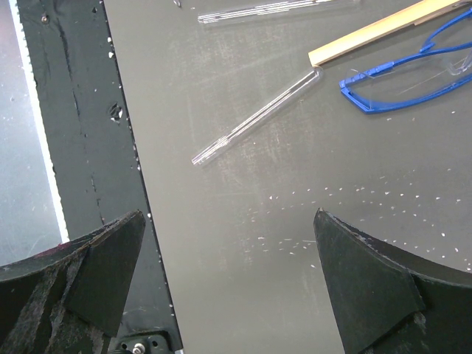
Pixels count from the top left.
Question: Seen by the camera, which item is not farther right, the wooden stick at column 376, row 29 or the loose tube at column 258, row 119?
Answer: The loose tube

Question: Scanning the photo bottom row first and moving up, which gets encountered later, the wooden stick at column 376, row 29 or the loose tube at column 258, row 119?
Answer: The wooden stick

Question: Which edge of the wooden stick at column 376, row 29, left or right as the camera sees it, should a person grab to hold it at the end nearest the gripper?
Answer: Left

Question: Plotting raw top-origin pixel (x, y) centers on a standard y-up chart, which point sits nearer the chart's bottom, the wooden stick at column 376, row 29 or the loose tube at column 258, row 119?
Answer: The wooden stick

